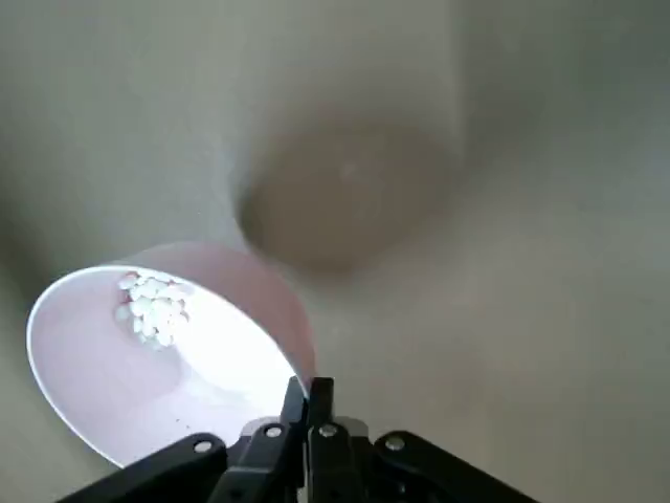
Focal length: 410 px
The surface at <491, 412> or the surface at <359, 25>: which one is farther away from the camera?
The surface at <491, 412> is more distant.
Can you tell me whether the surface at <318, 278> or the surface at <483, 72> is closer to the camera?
Closer: the surface at <483, 72>
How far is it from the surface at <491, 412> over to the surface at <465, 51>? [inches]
Estimated: 8.3 inches.
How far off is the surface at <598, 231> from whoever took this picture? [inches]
7.4 inches or so.
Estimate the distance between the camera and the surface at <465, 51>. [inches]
It's roughly 6.6 inches from the lens.
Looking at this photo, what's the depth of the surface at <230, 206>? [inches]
Somewhere near 9.1 inches.
